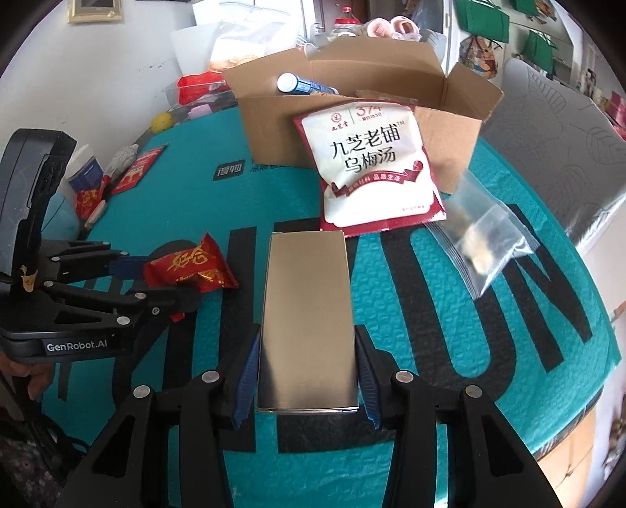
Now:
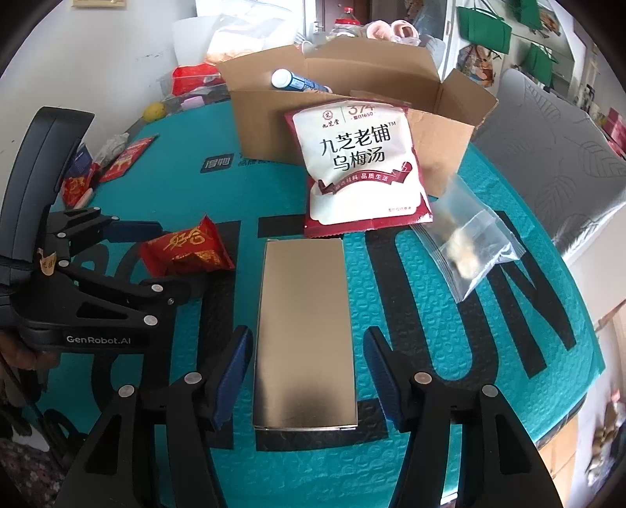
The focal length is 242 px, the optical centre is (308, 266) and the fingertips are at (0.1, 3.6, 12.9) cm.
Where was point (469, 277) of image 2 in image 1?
[484, 273]
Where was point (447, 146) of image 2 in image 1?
[456, 142]
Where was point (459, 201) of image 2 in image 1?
[471, 197]
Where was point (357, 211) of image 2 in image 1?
[372, 212]
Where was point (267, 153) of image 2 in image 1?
[278, 158]
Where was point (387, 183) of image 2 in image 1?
[399, 183]
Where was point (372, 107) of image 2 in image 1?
[380, 107]
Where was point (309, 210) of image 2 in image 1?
[324, 213]
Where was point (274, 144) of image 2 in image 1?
[285, 149]
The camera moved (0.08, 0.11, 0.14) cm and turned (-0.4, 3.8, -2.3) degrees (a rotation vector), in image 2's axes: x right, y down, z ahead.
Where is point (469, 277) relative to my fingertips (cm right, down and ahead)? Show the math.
Same point in image 1: (484, 273)
Lens distortion: too large to triangulate
Depth by eye ≈ 15.3 cm
Right of the camera ≈ 12.2 cm
Down from the camera ≈ 0.8 cm
From the fingertips = (right, down, depth) - fingertips = (12.2, 0.8, 15.3) - (0.1, 3.6, 12.9) = (12.1, -2.8, 2.4) cm
Between the fingers? no
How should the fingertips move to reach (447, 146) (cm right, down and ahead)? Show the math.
Same point in image 1: (456, 142)
Lens distortion: too large to triangulate
Depth by eye ≈ 16.6 cm
Right of the camera ≈ 12.1 cm
Down from the camera ≈ -10.6 cm
From the fingertips = (right, down, depth) - fingertips = (12.1, -10.6, 16.6) - (0.1, 3.6, 12.9) = (12.0, -14.2, 3.7) cm
Between the fingers? no
